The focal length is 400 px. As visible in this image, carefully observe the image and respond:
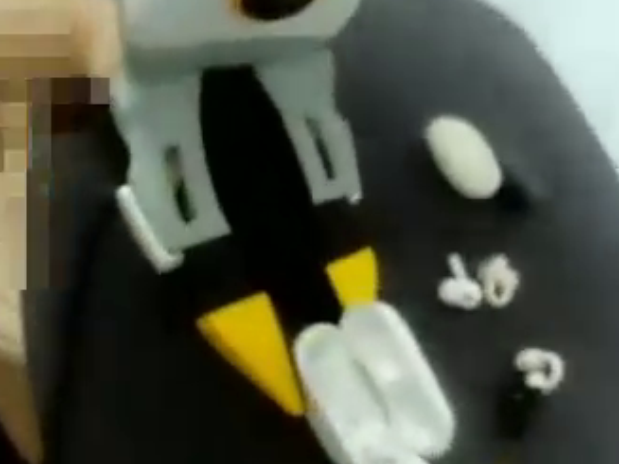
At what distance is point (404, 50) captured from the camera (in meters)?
0.340

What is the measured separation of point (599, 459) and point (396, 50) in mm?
376

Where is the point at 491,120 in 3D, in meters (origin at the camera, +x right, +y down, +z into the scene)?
(0.166, -0.112, 0.346)

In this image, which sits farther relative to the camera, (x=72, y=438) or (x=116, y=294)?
(x=116, y=294)

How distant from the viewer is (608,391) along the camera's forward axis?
23.1 centimetres

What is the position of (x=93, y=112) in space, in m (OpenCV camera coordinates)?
(-0.115, -0.064, 0.182)

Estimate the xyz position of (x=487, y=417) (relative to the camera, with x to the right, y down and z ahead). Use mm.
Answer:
(91, 97, 179)

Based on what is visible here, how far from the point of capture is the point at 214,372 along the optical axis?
5.78 inches

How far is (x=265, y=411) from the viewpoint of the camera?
0.478 ft

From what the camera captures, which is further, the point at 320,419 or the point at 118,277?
the point at 118,277

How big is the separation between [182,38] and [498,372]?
0.719 feet

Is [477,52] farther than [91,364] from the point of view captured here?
Yes

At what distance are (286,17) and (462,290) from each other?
16.2 cm

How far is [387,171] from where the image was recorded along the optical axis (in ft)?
0.794

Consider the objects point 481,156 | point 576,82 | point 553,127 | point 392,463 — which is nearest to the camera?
point 392,463

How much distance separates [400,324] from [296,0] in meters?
0.111

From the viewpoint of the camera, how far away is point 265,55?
13.8cm

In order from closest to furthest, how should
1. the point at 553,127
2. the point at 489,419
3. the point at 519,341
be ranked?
the point at 489,419 < the point at 519,341 < the point at 553,127

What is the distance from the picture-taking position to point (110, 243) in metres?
0.156

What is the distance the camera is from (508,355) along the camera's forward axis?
0.680ft

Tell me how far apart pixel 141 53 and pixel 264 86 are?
5.2cm

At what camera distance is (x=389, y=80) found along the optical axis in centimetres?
29.9

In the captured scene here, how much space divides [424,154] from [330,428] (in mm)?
201
